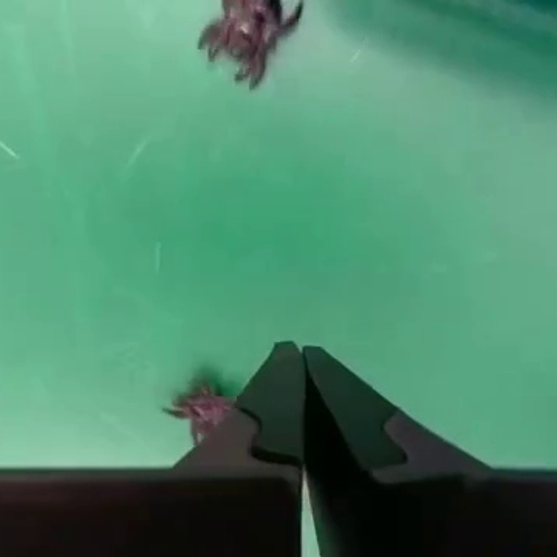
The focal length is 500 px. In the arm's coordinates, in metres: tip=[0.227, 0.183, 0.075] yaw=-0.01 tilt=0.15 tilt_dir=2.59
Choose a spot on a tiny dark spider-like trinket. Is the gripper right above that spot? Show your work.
Tiny dark spider-like trinket: at (200, 409)
Where the gripper would land: (311, 276)
Error right in the image ≈ -0.040 m
Error up in the image ≈ -0.052 m
Image right, in the arm's axes = (cos(yaw), sin(yaw)) = (cos(-0.01), sin(-0.01)) = (1.000, -0.010)
Image up, in the arm's axes = (-sin(yaw), cos(yaw)) = (0.010, 1.000)
Move = error right × image right + error up × image up = -0.040 × (1.000, -0.010) + (-0.052) × (0.010, 1.000) = (-0.041, -0.052) m
Goal = tip + move = (0.227, 0.183) + (-0.041, -0.052) = (0.186, 0.131) m
Distance to move = √((-0.041)² + (-0.052)²) = 0.066 m
Lined up (within 0.02 m)? 0.066 ≥ 0.02, so no
